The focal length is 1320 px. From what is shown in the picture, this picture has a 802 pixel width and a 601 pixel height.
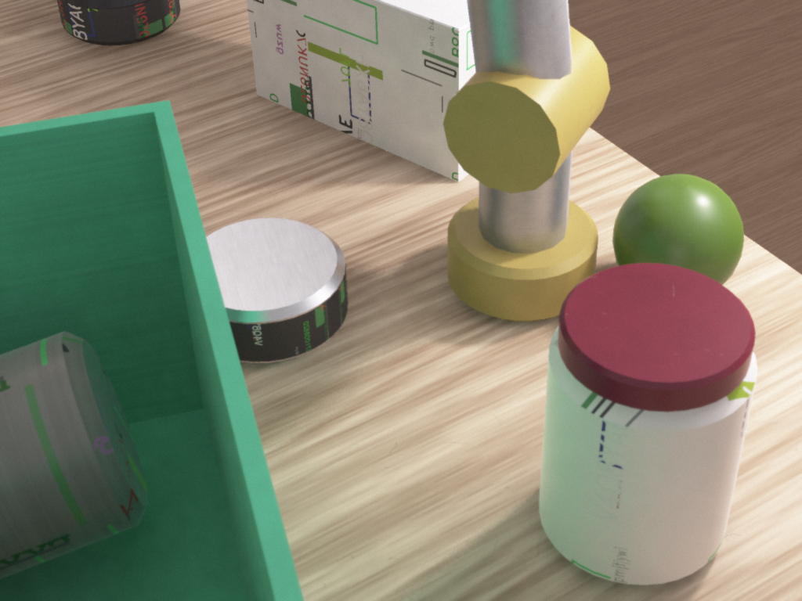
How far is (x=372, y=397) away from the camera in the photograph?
2.116 ft

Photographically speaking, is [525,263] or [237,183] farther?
[237,183]

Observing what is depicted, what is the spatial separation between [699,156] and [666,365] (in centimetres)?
205.3

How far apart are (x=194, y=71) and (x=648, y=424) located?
0.51 m

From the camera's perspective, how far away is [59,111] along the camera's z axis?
85.9 cm

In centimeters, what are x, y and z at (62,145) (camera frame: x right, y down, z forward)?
(-13.6, -6.2, 52.9)

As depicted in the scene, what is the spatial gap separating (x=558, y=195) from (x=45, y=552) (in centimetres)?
30.1

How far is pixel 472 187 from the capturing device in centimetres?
78.1

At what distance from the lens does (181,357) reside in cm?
61.4

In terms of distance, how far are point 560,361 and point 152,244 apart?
7.30 inches

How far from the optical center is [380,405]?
0.64m

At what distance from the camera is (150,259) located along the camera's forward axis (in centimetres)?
57.5

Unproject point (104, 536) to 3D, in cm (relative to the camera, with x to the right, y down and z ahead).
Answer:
(-11.7, 9.3, 52.0)

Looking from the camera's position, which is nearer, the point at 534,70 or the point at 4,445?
the point at 4,445

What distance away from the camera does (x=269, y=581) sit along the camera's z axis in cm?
35.5

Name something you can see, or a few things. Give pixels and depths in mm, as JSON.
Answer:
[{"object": "jar", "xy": [644, 421], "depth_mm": 489}, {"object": "ball", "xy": [680, 227], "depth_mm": 650}]

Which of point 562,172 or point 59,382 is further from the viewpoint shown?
point 562,172

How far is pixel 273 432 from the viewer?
62.8cm
